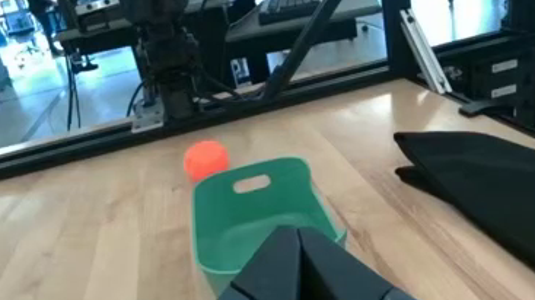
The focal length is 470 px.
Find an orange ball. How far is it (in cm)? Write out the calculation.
Pixel: (206, 162)
Opposite edges: (184, 168), (226, 150)
Size in the image = sqrt((226 - 184)^2 + (168 - 150)^2) = 46 px
Physical size ≈ 5.1 cm
Distance = focal length * physical size / size in the image = 470 * 5.1 / 46 = 52.1 cm
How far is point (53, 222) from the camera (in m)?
0.534
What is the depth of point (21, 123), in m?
3.774
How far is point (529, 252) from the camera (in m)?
0.317
